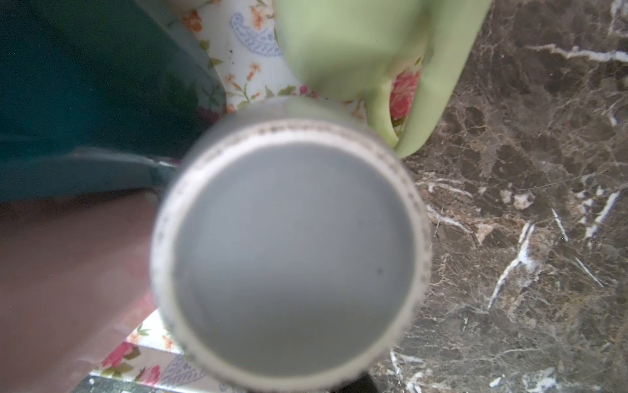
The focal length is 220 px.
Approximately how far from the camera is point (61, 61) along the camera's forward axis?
0.147 ft

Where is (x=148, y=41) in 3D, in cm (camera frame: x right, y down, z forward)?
(-5.0, -4.3, 6.6)

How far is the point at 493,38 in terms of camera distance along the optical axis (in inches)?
5.62

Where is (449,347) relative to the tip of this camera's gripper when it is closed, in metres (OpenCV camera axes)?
(0.111, 0.065, 0.083)

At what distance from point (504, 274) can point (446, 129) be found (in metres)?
0.119

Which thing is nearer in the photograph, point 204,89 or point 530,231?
point 204,89

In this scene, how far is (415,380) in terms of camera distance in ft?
0.588

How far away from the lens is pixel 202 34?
0.124 metres

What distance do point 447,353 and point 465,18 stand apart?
0.216m

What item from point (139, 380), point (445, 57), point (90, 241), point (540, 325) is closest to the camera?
point (445, 57)

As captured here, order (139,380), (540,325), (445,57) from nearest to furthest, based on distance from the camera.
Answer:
(445,57)
(139,380)
(540,325)

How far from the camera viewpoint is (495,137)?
15.3cm

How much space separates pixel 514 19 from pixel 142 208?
25.0cm

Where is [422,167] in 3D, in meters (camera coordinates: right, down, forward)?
(0.075, -0.018, 0.152)

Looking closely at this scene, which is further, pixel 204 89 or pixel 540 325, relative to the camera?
pixel 540 325

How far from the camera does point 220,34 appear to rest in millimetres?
125

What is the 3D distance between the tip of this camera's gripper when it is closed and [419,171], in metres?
0.114

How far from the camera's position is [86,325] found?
0.251 ft

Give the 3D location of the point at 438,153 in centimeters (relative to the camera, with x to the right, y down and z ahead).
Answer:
(8.6, -2.7, 15.1)

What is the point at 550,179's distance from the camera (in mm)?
162

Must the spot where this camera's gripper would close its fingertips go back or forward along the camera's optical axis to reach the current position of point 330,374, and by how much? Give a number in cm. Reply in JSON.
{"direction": "back", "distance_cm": 4.9}

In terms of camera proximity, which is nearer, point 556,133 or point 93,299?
point 93,299

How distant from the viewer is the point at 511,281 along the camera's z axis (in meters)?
0.173

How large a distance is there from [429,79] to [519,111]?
0.457 feet

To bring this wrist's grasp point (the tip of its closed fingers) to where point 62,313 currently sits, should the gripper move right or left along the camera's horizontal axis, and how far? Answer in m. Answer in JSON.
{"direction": "left", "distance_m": 0.079}

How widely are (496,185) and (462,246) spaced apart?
0.048m

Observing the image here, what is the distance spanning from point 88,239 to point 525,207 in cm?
25.8
